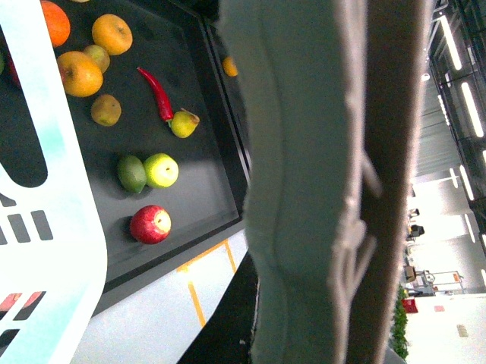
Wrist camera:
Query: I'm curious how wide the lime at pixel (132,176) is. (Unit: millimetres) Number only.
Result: 53
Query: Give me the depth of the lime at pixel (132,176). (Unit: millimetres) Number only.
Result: 607
